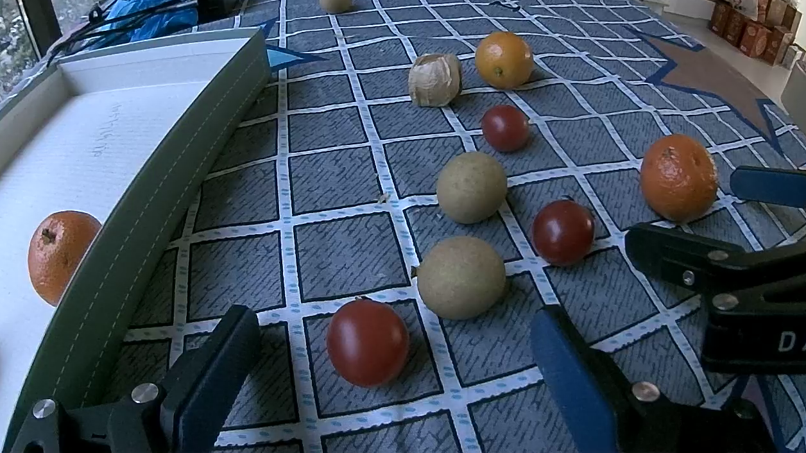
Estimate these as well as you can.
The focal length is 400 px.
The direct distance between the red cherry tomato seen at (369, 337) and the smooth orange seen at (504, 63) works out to one hundred sixty-seven millimetres.
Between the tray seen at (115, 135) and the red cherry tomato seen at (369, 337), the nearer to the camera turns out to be the red cherry tomato.
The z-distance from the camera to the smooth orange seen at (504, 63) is two hundred one millimetres.
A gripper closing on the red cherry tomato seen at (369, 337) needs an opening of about twenty-two millimetres.
